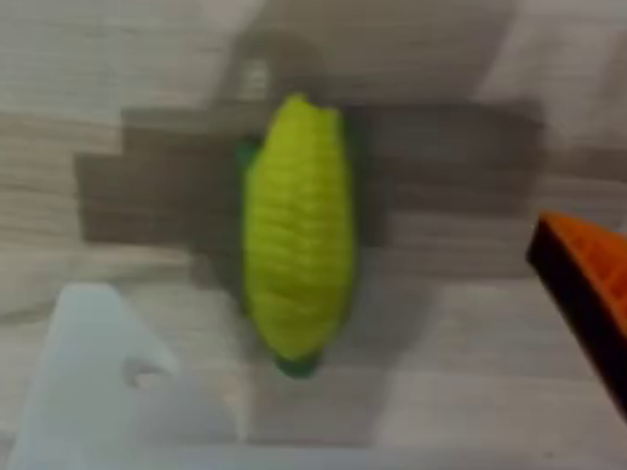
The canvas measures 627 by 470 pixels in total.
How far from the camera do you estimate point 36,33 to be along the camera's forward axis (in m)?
0.164

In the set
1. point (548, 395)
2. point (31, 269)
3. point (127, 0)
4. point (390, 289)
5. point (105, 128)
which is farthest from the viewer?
point (548, 395)

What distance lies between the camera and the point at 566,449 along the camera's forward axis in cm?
31.0

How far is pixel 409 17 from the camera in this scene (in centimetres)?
18.0

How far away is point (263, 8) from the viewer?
0.171m

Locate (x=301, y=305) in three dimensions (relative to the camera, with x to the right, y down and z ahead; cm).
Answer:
(-0.4, 2.1, 19.4)

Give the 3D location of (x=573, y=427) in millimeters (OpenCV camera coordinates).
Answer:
(111, 83, 301)

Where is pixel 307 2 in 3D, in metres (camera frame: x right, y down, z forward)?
(-0.002, -0.061, 0.173)

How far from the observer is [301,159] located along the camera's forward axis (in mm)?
175

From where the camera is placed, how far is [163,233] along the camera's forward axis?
20.8cm

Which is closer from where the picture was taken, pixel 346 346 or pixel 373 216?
pixel 373 216

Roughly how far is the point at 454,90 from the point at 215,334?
0.117 m

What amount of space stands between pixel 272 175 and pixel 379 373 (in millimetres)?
115

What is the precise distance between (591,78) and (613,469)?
20.4 centimetres

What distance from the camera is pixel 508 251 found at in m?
0.237

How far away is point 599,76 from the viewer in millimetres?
202

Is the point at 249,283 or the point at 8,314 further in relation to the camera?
the point at 8,314

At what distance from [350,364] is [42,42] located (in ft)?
0.529

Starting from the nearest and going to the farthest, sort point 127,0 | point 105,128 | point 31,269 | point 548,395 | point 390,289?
point 127,0 < point 105,128 < point 31,269 < point 390,289 < point 548,395

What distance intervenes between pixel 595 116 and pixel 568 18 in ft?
0.114

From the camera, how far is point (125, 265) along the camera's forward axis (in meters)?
0.213

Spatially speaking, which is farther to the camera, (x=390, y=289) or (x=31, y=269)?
(x=390, y=289)

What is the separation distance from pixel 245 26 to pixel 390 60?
0.042m
